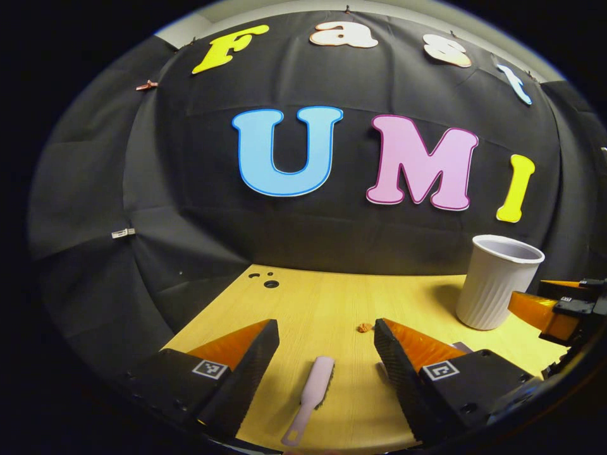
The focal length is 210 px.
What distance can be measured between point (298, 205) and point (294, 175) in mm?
107

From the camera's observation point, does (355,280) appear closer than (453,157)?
No

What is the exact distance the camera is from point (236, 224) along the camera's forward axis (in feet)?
2.221

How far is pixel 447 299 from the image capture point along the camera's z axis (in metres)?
0.499

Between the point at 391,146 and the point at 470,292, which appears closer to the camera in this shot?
the point at 470,292

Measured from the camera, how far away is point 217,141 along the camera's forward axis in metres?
0.558

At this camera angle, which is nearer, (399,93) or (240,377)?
(240,377)

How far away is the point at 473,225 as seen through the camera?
528 millimetres

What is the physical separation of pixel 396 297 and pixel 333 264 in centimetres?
25.5

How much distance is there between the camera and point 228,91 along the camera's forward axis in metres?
0.476

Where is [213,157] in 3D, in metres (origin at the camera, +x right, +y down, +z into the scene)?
(-0.301, -0.259, 0.585)

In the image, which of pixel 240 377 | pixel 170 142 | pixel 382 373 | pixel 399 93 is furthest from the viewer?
pixel 170 142

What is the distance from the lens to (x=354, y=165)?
1.751 ft

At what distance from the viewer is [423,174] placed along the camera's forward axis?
1.642ft

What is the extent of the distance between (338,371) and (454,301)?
1.501ft

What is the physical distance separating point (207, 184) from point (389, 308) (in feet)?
2.414

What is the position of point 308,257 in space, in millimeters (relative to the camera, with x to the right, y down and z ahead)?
(16, 118, 695)

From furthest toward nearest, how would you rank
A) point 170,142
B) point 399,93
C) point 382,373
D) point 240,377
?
point 170,142 > point 399,93 > point 382,373 > point 240,377

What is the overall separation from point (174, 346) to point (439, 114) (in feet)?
3.326

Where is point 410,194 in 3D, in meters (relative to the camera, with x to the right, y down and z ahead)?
(0.317, -0.114, 0.539)

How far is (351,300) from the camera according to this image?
22.27 inches

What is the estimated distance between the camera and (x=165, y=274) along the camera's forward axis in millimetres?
620

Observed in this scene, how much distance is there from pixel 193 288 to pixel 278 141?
67.6 cm
